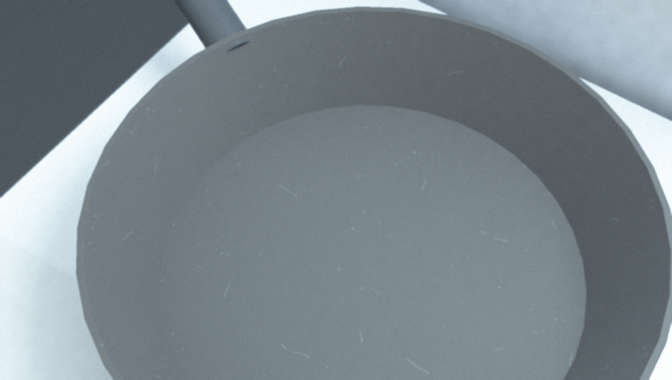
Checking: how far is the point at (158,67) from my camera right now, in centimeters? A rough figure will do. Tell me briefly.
Estimated at 49 cm.
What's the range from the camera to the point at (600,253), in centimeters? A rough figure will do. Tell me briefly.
Close to 41 cm.
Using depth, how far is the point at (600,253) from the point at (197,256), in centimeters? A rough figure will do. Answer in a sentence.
That's roughly 18 cm.
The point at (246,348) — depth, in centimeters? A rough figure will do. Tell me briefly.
Close to 40 cm.
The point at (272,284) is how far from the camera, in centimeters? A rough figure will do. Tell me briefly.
Around 41 cm.
